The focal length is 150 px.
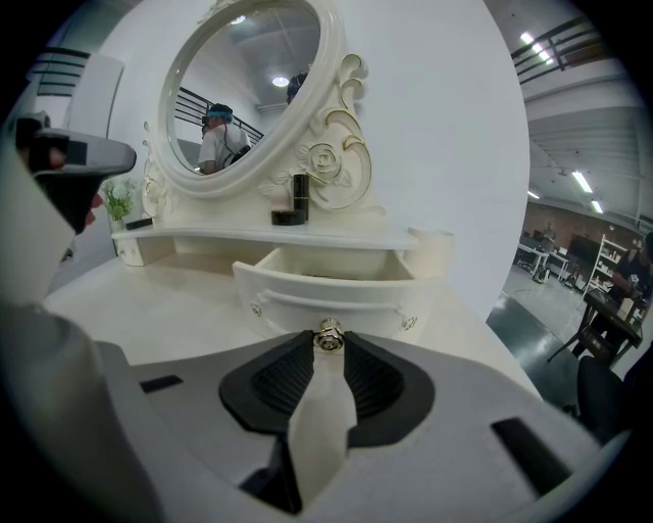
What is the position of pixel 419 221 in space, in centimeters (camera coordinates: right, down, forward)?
(19.4, -7.7, 29.1)

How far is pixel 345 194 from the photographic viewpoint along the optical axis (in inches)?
10.37

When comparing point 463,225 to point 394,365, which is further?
point 463,225

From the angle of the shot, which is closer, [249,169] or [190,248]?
[249,169]

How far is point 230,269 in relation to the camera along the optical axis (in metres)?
0.27

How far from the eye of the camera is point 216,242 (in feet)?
1.01

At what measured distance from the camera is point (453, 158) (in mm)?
241

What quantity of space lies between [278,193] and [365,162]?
15.9cm

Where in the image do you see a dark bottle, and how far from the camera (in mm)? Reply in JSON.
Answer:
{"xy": [299, 190], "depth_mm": 231}

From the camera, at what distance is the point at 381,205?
275mm

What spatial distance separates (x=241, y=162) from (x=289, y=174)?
0.10 meters

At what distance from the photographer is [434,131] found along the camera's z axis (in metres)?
0.22

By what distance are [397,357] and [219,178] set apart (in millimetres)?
383

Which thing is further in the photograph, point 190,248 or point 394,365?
point 190,248

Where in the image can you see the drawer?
(327, 281)

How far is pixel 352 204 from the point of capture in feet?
0.87

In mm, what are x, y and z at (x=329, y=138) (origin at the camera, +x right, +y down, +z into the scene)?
(2, -211, 232)

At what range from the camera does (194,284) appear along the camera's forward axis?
218mm

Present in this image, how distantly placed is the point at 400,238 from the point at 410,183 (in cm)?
17.5
